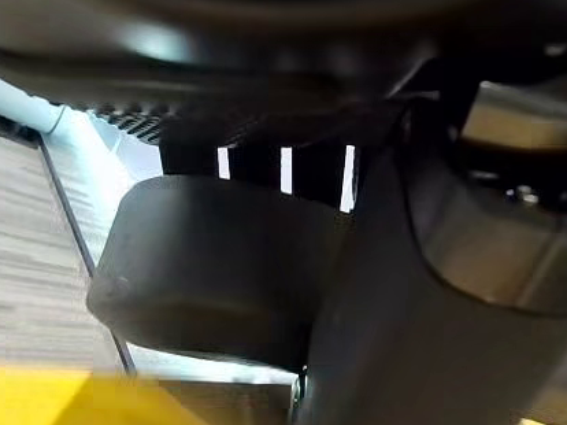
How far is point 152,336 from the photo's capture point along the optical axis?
0.095 metres

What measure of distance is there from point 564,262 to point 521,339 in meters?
0.013

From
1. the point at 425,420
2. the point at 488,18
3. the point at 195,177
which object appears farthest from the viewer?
the point at 195,177

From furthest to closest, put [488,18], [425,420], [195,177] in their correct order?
[195,177] > [425,420] > [488,18]

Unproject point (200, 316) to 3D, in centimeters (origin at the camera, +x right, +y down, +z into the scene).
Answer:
(-1.8, 2.2, 8.8)

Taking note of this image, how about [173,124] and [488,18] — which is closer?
[488,18]

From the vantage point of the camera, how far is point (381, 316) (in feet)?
0.201

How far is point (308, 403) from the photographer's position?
80 millimetres

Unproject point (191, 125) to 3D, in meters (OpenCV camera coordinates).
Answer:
(-0.016, -0.015, 0.072)

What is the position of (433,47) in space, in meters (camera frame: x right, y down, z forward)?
(0.017, -0.019, 0.049)

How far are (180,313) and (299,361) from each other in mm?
28

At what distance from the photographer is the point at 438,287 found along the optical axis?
55 millimetres

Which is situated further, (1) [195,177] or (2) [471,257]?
(1) [195,177]

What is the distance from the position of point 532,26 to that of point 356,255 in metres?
0.037

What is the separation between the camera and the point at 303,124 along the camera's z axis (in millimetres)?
70

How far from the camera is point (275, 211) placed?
3.67 inches

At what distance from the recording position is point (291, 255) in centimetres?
9.0

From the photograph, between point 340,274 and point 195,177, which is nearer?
point 340,274

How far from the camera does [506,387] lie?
0.062m

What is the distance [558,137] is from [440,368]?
0.036 m

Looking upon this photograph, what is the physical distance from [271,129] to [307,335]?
0.141ft

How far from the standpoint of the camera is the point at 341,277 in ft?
0.227
